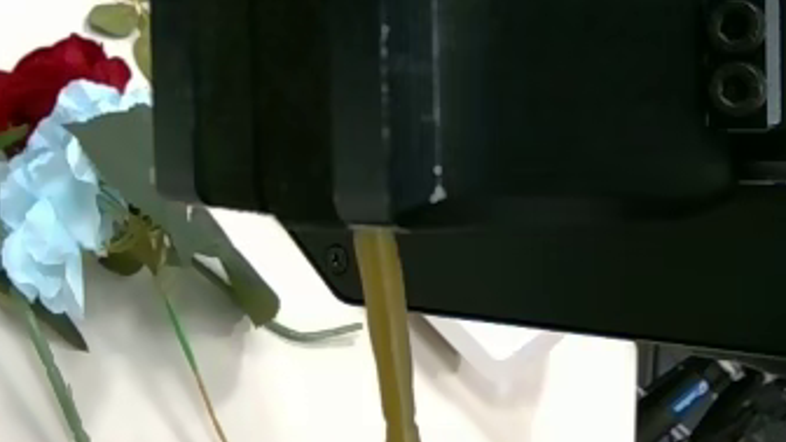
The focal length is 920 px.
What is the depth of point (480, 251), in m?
0.12
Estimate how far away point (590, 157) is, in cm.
8.2
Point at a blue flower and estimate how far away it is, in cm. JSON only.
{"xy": [52, 202], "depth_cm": 44.4}
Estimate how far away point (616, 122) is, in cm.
8.4
